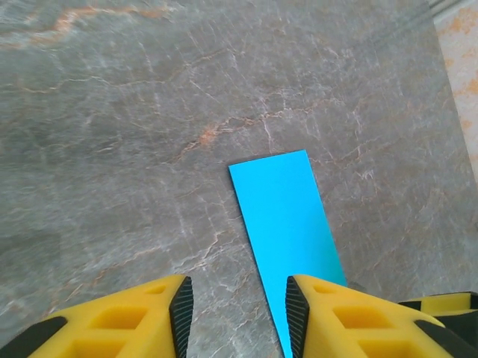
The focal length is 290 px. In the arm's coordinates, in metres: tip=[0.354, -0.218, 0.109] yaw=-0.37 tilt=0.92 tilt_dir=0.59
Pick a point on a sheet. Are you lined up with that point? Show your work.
Sheet: at (284, 217)
Where the gripper would land if it went straight down: (138, 275)
Offset right in the picture ≈ 0.117 m
Offset up in the picture ≈ 0.042 m
Picture right, in the arm's axes = (cos(yaw), sin(yaw)) = (cos(-0.37), sin(-0.37)) = (0.932, -0.362)
Picture up, in the arm's axes = (-sin(yaw), cos(yaw)) = (0.362, 0.932)
Move = offset right × picture right + offset up × picture up = 0.117 × (0.932, -0.362) + 0.042 × (0.362, 0.932) = (0.124, -0.003) m
Goal = tip + move = (0.354, -0.218) + (0.124, -0.003) = (0.478, -0.221) m
Length of the move = √(0.124² + (-0.003)²) = 0.124 m
Lined up (within 0.02 m)? 0.124 ≥ 0.02, so no
